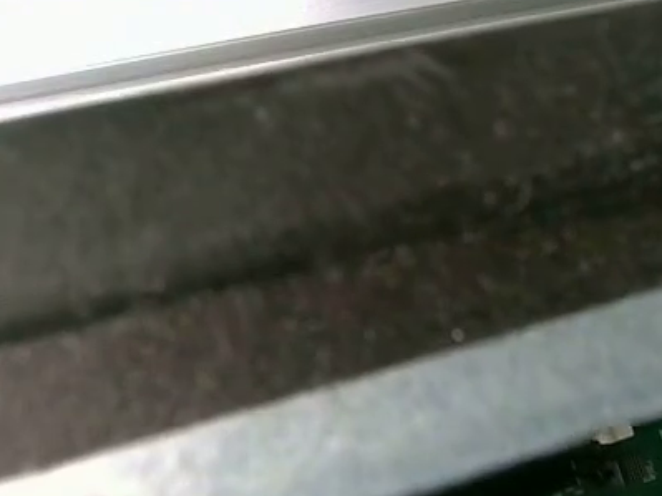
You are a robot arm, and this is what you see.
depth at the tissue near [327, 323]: No tissue in view.
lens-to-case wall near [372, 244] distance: 27 mm.
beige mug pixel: Not in the image.
